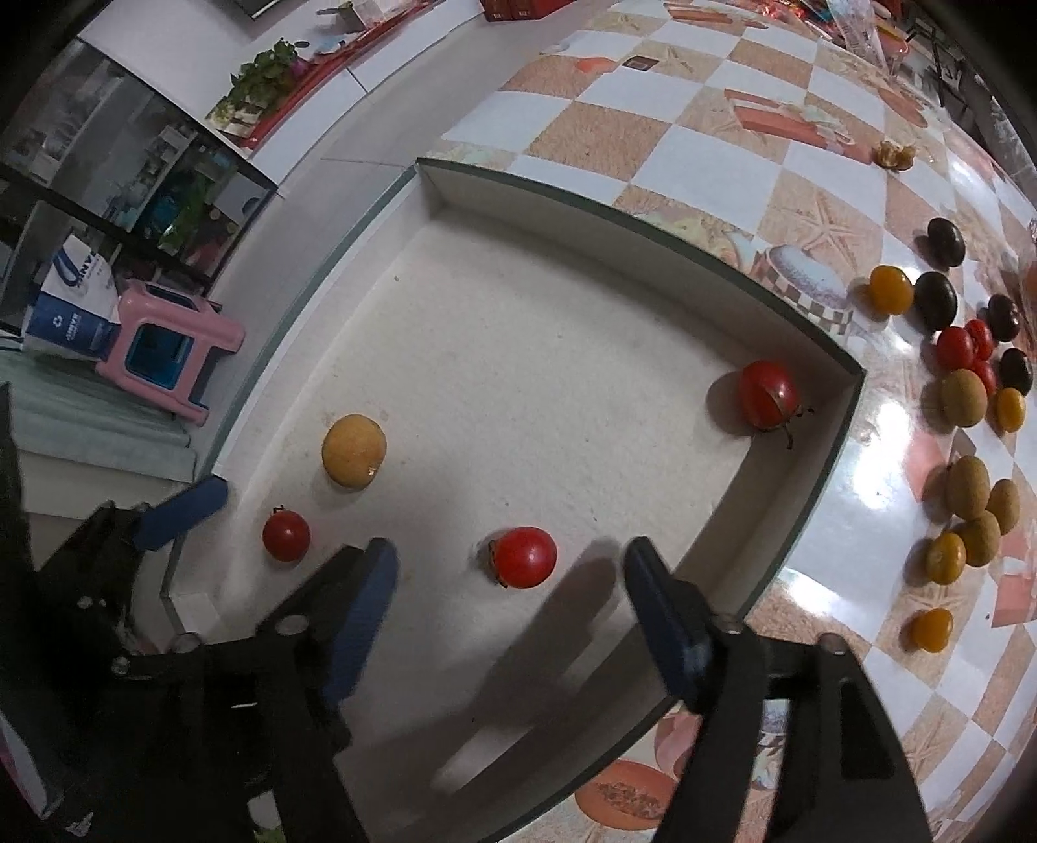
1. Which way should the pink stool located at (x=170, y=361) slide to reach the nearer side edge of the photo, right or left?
left
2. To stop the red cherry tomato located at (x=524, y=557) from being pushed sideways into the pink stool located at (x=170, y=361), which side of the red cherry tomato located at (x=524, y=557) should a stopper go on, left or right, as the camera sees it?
left
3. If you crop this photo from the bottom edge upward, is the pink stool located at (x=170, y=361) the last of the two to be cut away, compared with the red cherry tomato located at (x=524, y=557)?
yes
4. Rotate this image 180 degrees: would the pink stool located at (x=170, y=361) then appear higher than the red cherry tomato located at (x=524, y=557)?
no
